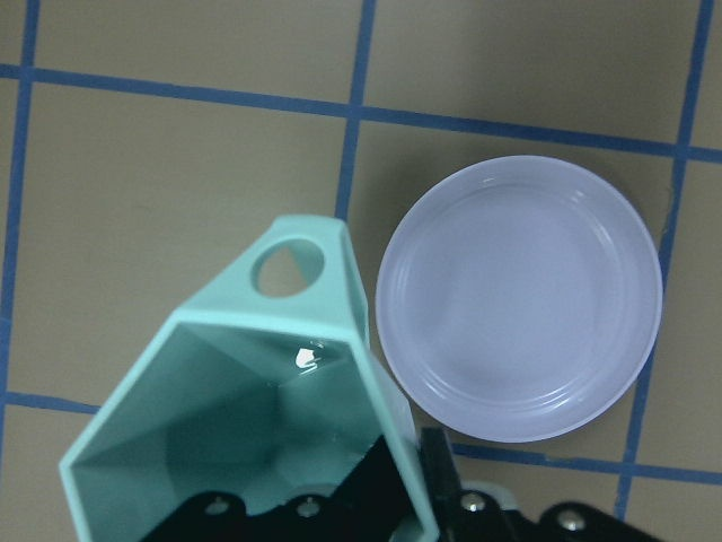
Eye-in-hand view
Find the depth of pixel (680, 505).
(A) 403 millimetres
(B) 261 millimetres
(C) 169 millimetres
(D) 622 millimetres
(A)
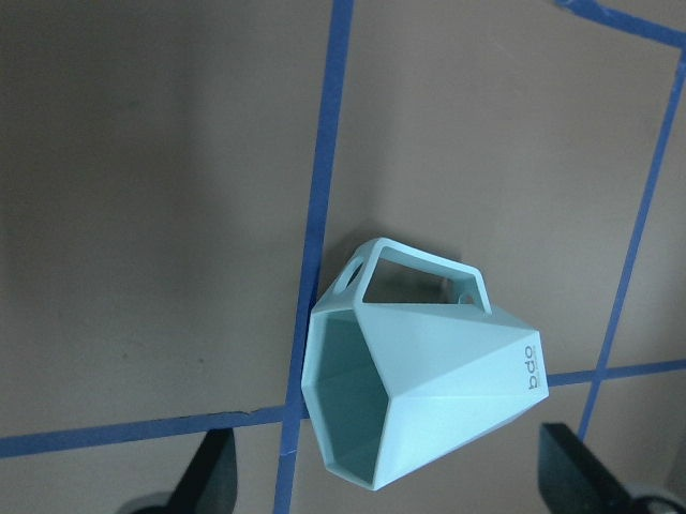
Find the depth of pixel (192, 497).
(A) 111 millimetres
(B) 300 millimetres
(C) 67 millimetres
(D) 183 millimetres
(A)
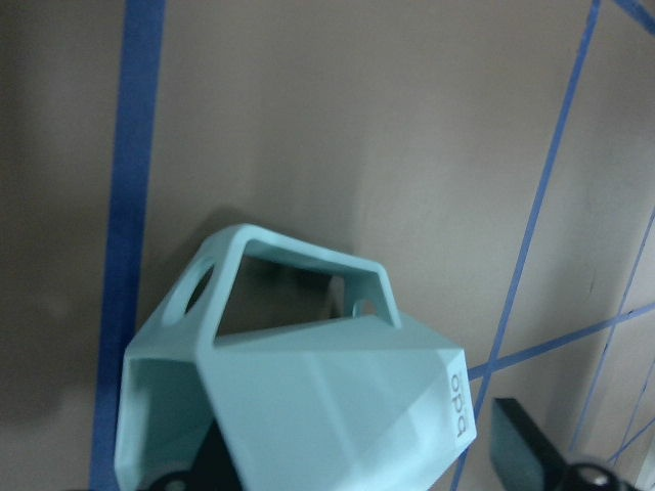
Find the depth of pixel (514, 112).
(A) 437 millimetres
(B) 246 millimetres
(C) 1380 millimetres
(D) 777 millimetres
(B)
